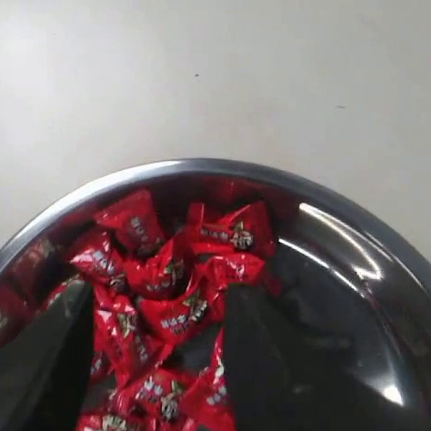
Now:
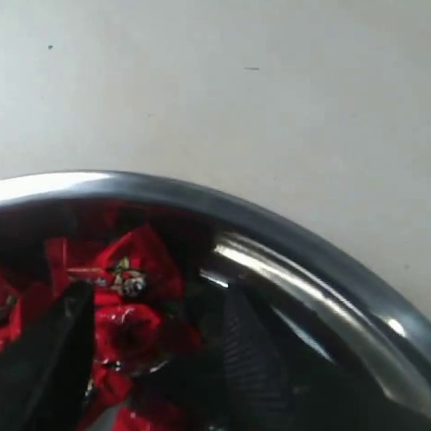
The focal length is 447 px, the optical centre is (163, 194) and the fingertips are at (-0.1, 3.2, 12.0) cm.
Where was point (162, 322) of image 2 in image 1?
[264, 265]
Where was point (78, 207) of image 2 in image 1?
[217, 183]
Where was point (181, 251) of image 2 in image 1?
[276, 223]
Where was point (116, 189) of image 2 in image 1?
[245, 173]
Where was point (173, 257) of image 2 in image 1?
[271, 227]
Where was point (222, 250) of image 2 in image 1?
[304, 226]
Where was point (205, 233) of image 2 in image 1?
[296, 212]
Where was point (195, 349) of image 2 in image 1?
[277, 292]
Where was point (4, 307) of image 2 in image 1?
[152, 245]
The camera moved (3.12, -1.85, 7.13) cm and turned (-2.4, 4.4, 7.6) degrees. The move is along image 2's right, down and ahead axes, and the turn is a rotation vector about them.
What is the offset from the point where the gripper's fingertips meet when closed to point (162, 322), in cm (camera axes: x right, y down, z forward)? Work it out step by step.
Same point in image 1: (264, 265)
Lens distortion: small
Corrected for the turn = (264, 265) rotated by (2.4, -4.4, -7.6) degrees = (235, 234)
Parallax in y = 234 − 322 = -88 px
Pixels from centre = 234 − 194 = 40 px
Depth = (focal length × move down − pixels from centre × move ahead) ÷ parallax = (447 × (-1.85) − 40 × 7.13) ÷ (-88) = (-826.95 − 285.2) ÷ (-88) = -1112.15 ÷ (-88) = 12.6 cm
Right of the camera = (x − centre x) × depth ÷ focal length = (162 − 163) × 12.6 ÷ 447 = 0.0 cm
Down from the camera = (y − centre y) × depth ÷ focal length = (322 − 194) × 12.6 ÷ 447 = 3.6 cm
Offset = (right, down, depth) − fingertips = (0.0, 3.6, 12.6) − (-0.1, 3.2, 12.0) = (0.1, 0.4, 0.6) cm
Between the fingers? yes
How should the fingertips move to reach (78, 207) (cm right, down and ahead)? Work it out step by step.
Same point in image 1: (217, 183)
Lens distortion: small
Corrected for the turn = (217, 183) rotated by (2.4, -4.4, -7.6) degrees = (179, 160)
Parallax in x = 179 − 78 = 101 px
Pixels from centre = 179 − 163 = 16 px
Depth = (focal length × move right − pixels from centre × move ahead) ÷ parallax = (447 × 3.12 − 16 × 7.13) ÷ 101 = (1394.64 − 114.08) ÷ 101 = 1280.56 ÷ 101 = 12.7 cm
Right of the camera = (x − centre x) × depth ÷ focal length = (78 − 163) × 12.7 ÷ 447 = -2.4 cm
Down from the camera = (y − centre y) × depth ÷ focal length = (207 − 194) × 12.7 ÷ 447 = 0.4 cm
Offset = (right, down, depth) − fingertips = (-2.4, 0.4, 12.7) − (-0.1, 3.2, 12.0) = (-2.3, -2.8, 0.7) cm
Between the fingers? no
